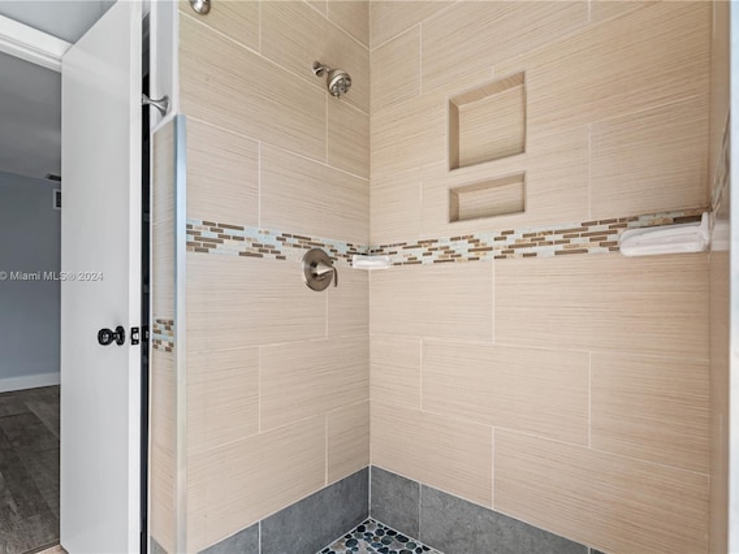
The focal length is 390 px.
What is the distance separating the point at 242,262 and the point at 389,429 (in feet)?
3.07

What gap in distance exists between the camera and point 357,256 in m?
1.59

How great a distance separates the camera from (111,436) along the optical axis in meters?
1.23

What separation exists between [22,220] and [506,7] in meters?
4.66

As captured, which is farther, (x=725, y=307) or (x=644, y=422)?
(x=644, y=422)

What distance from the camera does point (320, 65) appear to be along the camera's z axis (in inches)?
57.5

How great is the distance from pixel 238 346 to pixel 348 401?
1.89 ft

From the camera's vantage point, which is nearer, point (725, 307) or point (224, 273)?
point (725, 307)

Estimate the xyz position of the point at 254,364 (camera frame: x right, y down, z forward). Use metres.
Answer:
(-0.38, 0.28, 1.26)

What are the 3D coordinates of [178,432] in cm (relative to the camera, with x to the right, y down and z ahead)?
(-53, 43, 107)

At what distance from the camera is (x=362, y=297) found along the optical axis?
169 cm

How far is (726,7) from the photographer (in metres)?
0.46

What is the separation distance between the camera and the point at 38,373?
13.7ft

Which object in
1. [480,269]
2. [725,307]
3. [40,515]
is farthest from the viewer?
[40,515]

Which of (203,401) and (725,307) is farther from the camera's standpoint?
(203,401)

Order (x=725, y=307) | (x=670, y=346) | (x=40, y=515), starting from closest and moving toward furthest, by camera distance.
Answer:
(x=725, y=307) < (x=670, y=346) < (x=40, y=515)

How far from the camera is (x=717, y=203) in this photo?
2.08 ft

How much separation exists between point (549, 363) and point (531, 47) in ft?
3.35

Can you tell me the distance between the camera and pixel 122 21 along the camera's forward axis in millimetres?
1204

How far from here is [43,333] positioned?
13.7 ft

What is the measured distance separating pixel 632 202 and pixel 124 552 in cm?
182

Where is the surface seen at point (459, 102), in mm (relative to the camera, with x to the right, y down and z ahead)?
(341, -666, 1516)

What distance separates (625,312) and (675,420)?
0.30m
